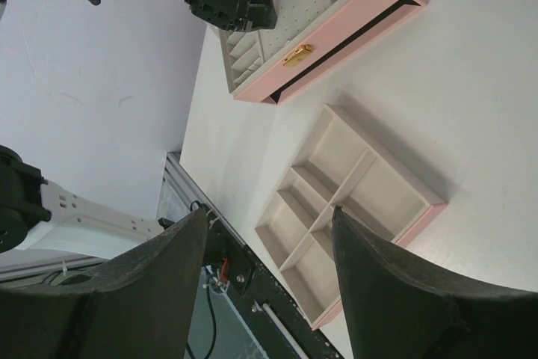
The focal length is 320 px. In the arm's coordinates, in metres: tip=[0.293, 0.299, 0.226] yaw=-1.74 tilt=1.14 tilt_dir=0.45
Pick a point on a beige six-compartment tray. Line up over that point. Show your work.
Beige six-compartment tray: at (344, 172)
Where the gripper would land: (460, 189)
Gap right in the picture ≈ -0.125 m
Gap up in the picture ≈ 0.012 m
Picture right, in the arm's axes = (cos(yaw), sin(yaw)) = (cos(-1.74), sin(-1.74)) = (-0.168, -0.986)
Picture up, in the arm's axes = (-sin(yaw), cos(yaw)) = (0.986, -0.168)
Move = gap right × picture right + gap up × picture up = -0.125 × (-0.168, -0.986) + 0.012 × (0.986, -0.168) = (0.033, 0.121) m
New position = tip + move = (0.293, 0.299) + (0.033, 0.121) = (0.326, 0.420) m
Length of the move = √(0.033² + 0.121²) = 0.125 m
Lined up before the move (within 0.02 m)? 0.125 ≥ 0.02, so no
